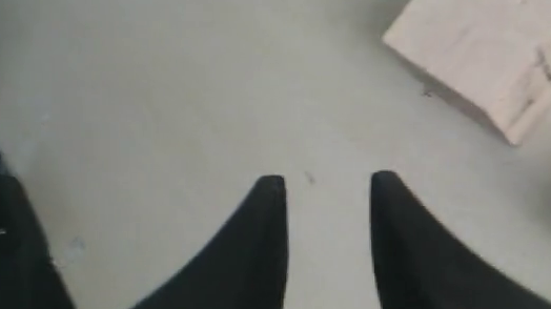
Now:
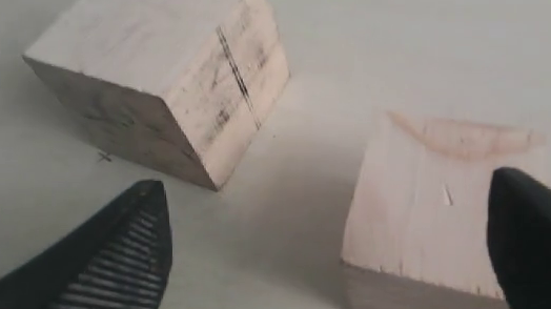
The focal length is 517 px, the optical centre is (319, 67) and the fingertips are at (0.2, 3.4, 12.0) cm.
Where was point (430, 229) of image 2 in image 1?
out of view
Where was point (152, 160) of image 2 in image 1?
[464, 109]
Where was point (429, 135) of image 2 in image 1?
out of view
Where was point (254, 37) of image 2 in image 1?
out of view
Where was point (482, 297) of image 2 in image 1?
out of view
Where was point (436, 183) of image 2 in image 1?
out of view
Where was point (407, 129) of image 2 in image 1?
out of view
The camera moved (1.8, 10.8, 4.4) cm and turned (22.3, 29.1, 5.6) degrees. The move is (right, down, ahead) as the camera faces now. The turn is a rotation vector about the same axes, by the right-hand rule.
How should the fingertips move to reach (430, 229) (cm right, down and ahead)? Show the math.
In image 1: out of view, so can't triangulate
Estimated depth ≈ 16.3 cm
Right of the camera = (x - centre x) × depth / focal length = (430 - 319) × 16.3 / 517 = 3.5 cm
Down from the camera = (y - centre y) × depth / focal length = (229 - 67) × 16.3 / 517 = 5.1 cm
Offset = (right, down, depth) - fingertips = (3.5, 5.1, 16.3) - (0.2, 3.4, 12.0) = (3.3, 1.7, 4.3) cm
If I closed now, would that point be between the fingertips? no
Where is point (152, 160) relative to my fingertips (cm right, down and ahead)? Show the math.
In image 1: (464, 109)
Lens distortion: small
Without the rotation = (464, 109) rotated by (-22.3, -29.1, -5.6) degrees = (208, 329)
Parallax in y = 329 - 160 = 169 px
Pixels from centre = 329 - 67 = 262 px
Depth = (focal length × move down - pixels from centre × move ahead) / parallax = (517 × 10.8 - 262 × 4.4) / 169 = (5583.6 - 1152.8) / 169 = 4430.8 / 169 = 26.2 cm
Right of the camera = (x - centre x) × depth / focal length = (152 - 319) × 26.2 / 517 = -8.5 cm
Down from the camera = (y - centre y) × depth / focal length = (160 - 67) × 26.2 / 517 = 4.7 cm
Offset = (right, down, depth) - fingertips = (-8.5, 4.7, 26.2) - (0.2, 3.4, 12.0) = (-8.7, 1.3, 14.2) cm
If I closed now, would that point be between the fingertips? no
